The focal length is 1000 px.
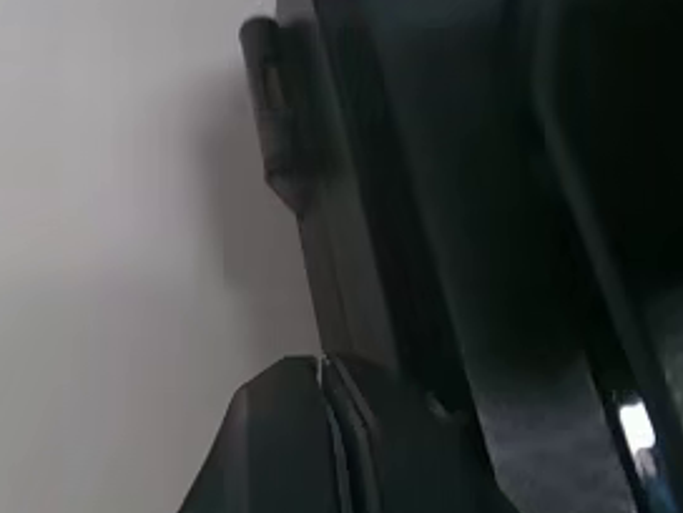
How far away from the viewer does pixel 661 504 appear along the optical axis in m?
0.10

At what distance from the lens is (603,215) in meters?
0.12

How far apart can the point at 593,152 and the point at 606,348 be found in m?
0.03

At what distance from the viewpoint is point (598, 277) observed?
0.11m

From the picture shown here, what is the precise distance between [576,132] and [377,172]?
2.5 centimetres

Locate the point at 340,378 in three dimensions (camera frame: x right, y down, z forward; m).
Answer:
(0.000, 0.011, 0.091)

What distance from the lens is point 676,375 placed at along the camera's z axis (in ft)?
0.35

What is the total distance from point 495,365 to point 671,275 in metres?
0.03

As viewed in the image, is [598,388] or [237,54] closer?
[598,388]

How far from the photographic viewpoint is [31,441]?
0.378ft

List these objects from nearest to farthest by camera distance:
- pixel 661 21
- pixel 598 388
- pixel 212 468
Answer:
pixel 212 468, pixel 598 388, pixel 661 21

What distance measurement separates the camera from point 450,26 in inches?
5.09

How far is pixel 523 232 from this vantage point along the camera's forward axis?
112 millimetres

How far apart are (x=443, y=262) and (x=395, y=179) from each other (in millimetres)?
12

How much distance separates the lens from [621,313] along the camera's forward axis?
109 millimetres

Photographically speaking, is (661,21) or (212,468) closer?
(212,468)

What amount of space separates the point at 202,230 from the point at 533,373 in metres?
0.06

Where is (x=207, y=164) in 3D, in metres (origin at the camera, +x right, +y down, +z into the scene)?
(-0.020, -0.013, 0.144)

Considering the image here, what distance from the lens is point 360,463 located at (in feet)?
0.24

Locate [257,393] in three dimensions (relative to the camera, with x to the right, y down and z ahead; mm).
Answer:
(-8, 12, 88)

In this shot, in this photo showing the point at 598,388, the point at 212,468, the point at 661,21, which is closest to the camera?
the point at 212,468
